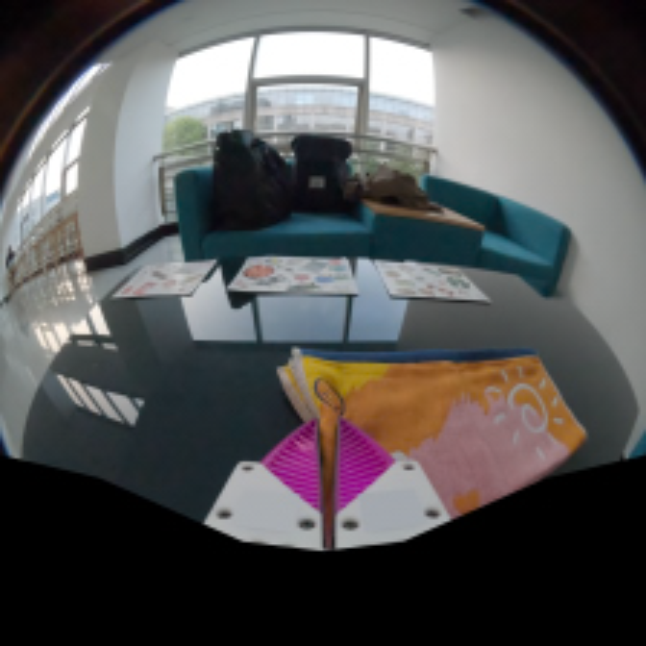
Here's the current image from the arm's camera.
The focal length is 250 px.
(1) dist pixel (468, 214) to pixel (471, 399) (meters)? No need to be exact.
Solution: The distance is about 1.6m.
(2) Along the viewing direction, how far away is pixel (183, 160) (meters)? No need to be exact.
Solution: I'd say 2.2m.
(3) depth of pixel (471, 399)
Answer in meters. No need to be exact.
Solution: Looks like 0.2m.
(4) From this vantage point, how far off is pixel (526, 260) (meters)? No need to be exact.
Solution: 0.8m or so.
